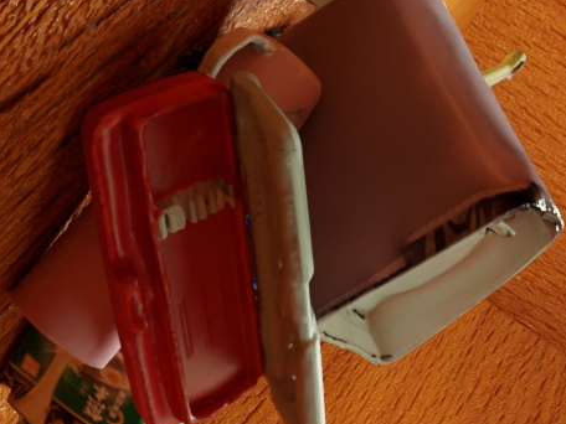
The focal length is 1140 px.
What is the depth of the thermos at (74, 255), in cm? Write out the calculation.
Edges: (287, 47), (50, 339)
Physical size parallel to the image plane ≈ 20.5 cm
Size in the image = √((287 - 50)² + (339 - 47)²) = 376 px
Distance from the camera = focal length × physical size / size in the image = 1140 × 20.5 / 376 = 62.2 cm
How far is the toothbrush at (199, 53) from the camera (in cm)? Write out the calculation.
Edges: (177, 64), (282, 27)
Physical size parallel to the image plane ≈ 7.0 cm
Size in the image = √((282 - 177)² + (64 - 27)²) = 111 px
Distance from the camera = focal length × physical size / size in the image = 1140 × 7.0 / 111 = 71.9 cm
